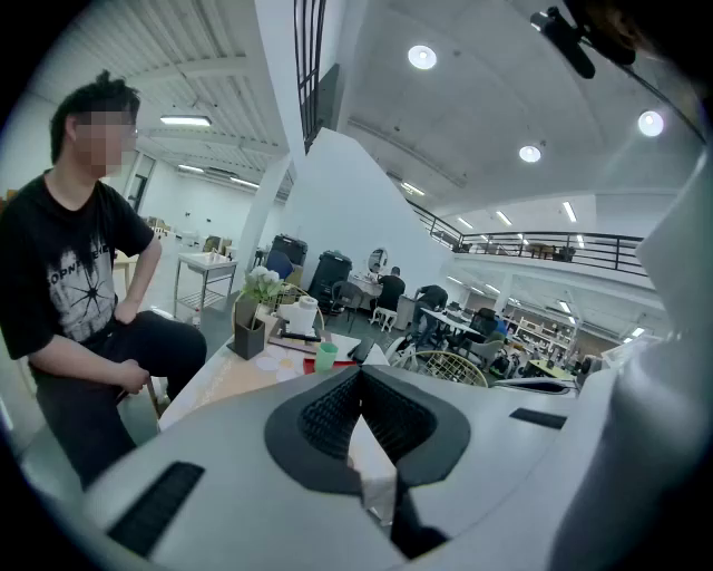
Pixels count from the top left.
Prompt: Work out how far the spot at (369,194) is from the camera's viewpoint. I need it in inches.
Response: It's about 131.9 in away.

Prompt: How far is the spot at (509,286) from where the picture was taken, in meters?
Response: Depth: 3.644 m.

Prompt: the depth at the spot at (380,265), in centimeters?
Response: Roughly 370.0 cm from the viewpoint.

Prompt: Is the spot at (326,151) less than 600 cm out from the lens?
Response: yes

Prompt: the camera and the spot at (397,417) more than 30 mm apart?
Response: yes

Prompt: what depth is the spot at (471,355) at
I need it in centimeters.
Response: Close to 181.0 cm.

